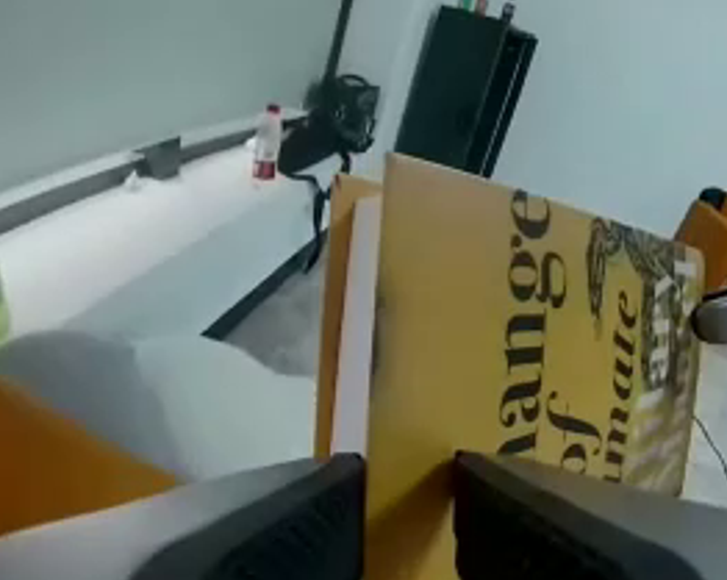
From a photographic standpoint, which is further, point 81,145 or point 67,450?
point 81,145

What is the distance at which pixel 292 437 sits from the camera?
0.669 m

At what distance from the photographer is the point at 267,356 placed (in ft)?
3.706

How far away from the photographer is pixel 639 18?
5.822 ft

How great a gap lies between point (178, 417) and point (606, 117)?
262.1cm

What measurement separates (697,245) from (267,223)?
238.4 cm

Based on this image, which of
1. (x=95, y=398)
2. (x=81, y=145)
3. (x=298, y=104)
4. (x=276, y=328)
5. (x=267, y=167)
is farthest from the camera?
(x=298, y=104)

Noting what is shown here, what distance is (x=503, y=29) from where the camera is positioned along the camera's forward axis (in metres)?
1.598

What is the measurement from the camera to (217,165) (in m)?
1.129

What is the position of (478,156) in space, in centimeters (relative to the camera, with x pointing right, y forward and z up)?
(63.2, 217.1, 73.4)

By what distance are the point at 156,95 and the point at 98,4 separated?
25.8 cm

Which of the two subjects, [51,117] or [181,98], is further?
[181,98]

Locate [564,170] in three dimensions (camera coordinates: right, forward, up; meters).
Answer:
(1.275, 2.397, 0.749)

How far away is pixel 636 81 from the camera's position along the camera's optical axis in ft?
6.454

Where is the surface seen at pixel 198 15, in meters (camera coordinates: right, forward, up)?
(-0.388, 0.807, 0.611)

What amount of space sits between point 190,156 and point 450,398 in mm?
1172

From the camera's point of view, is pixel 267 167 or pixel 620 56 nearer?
pixel 267 167

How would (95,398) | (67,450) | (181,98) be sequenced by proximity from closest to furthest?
(67,450)
(95,398)
(181,98)

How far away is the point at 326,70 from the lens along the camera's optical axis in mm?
1524

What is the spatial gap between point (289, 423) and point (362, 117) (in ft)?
3.791

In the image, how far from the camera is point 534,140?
236.2 cm

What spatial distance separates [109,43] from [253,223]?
51.8cm

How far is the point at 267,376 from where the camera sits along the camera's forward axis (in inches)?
28.32
